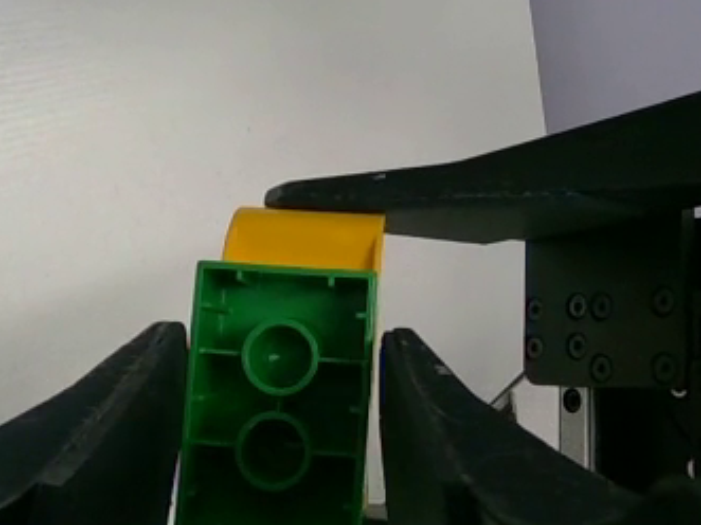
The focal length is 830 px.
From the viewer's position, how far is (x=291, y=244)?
0.161 m

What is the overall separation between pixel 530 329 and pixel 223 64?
303mm

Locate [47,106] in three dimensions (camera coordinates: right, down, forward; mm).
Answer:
(-142, -73, 379)

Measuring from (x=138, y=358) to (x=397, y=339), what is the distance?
4.1 cm

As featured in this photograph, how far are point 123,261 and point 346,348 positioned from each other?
0.990 ft

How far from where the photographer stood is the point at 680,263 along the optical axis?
18.4 cm

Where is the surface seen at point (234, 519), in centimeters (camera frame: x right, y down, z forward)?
(-1.8, 4.1, 13.0)

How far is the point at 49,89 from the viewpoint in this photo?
378 mm

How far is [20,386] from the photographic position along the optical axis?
0.372 meters

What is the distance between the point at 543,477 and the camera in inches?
3.24

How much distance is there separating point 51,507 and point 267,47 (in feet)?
1.477

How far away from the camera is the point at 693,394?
179 mm

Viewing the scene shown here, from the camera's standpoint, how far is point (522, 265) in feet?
2.515

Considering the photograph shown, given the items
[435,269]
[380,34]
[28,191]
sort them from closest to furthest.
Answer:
[28,191] < [380,34] < [435,269]

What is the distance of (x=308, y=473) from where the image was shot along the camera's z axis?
0.131m

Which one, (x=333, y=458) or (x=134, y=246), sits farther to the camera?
(x=134, y=246)

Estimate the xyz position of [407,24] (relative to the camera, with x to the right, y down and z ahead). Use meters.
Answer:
(0.042, -0.176, 0.609)

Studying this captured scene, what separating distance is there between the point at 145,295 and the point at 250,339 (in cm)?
31.0

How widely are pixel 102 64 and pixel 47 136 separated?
0.049 metres

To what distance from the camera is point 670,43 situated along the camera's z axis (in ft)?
2.460

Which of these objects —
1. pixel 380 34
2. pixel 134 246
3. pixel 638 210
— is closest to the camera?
pixel 638 210

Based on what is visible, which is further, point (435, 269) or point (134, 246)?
point (435, 269)

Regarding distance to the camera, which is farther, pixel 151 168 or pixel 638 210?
pixel 151 168
